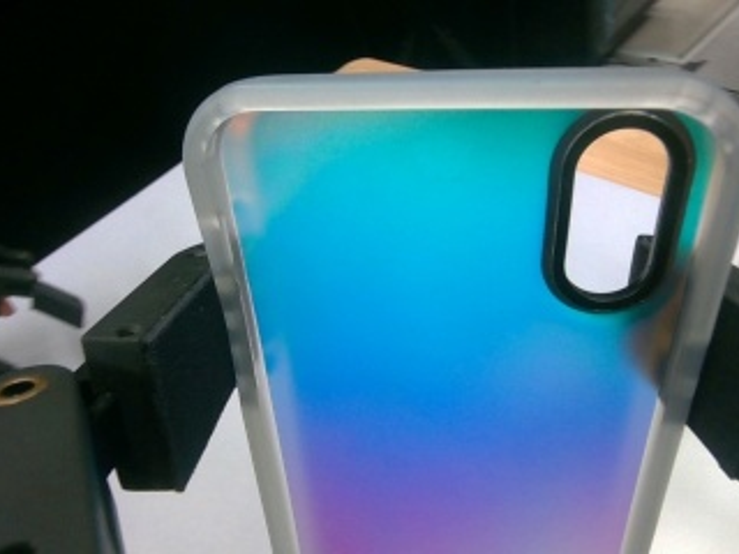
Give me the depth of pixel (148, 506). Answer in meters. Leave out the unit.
0.331
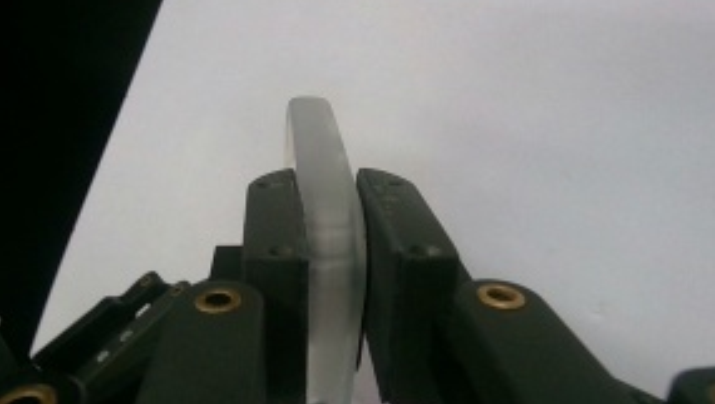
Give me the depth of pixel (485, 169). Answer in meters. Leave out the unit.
0.230
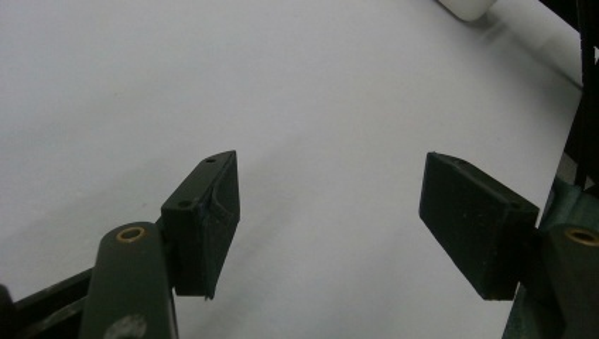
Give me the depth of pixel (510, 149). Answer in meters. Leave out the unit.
0.264
